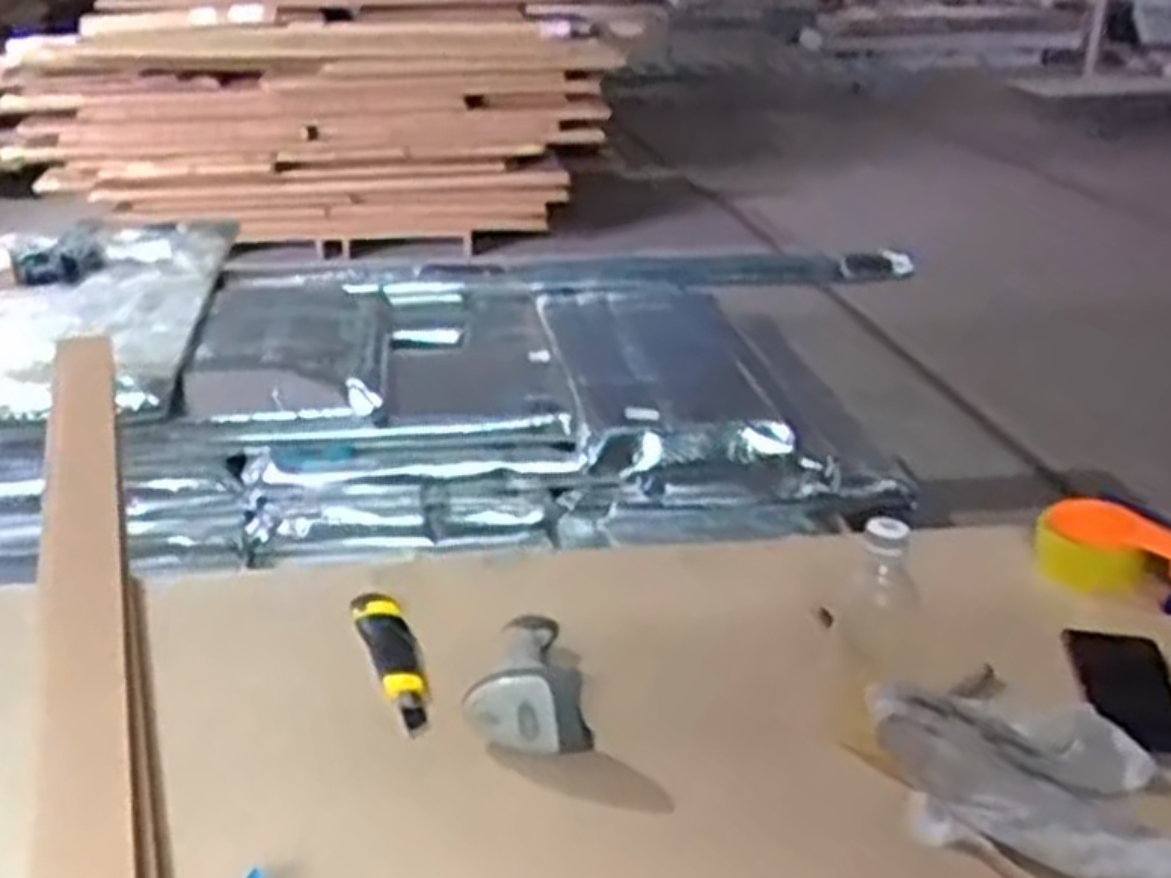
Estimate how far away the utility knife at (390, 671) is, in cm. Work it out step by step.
Edge pixels: (363, 593), (423, 730)
True size parallel to the image plane ≈ 12.5 cm
Size in the image = sqrt((423 - 363)^2 + (730 - 593)^2) = 150 px
Focal length ≈ 1190 px
Depth = focal length * true size / size in the image = 1190 * 12.5 / 150 = 99.2 cm
